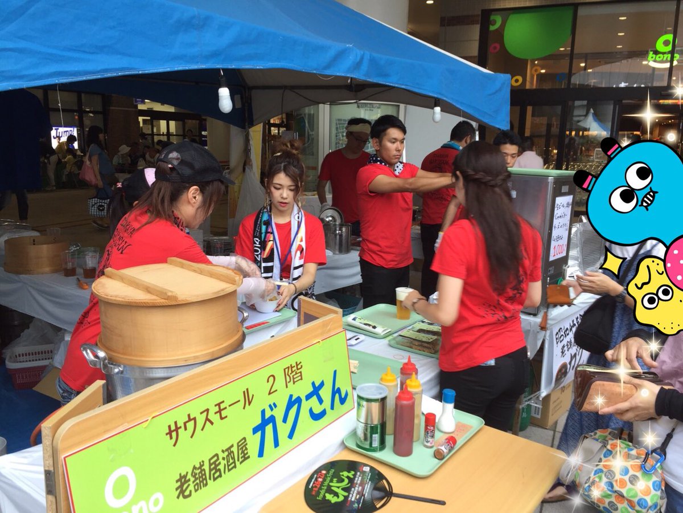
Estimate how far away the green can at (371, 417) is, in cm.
142.8
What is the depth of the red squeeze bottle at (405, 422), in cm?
140.9
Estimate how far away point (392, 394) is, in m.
1.458
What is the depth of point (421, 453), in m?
1.422
